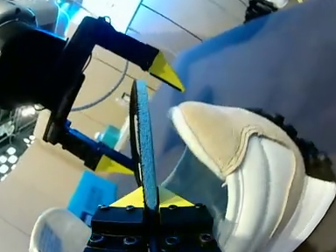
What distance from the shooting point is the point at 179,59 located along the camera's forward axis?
82.4 cm

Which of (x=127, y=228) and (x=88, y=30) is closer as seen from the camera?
(x=127, y=228)

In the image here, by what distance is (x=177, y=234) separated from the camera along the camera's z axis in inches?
2.78

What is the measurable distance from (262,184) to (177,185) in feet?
0.253

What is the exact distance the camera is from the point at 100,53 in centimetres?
193.7

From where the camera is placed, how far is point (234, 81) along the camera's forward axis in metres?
0.300

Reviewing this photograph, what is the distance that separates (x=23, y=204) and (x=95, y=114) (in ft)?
5.048

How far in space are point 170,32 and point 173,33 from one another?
41mm

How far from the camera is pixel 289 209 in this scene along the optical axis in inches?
2.98

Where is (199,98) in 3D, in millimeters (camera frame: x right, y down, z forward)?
(71, -60, 402)

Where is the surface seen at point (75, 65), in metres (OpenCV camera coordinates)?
(-0.082, -0.053, 0.145)

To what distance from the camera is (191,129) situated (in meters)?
0.079

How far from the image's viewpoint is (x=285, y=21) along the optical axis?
0.711ft

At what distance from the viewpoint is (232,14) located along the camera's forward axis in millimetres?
1877

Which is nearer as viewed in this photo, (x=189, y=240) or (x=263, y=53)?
(x=189, y=240)

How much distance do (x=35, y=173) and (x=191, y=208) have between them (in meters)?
2.744

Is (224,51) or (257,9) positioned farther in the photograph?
(257,9)
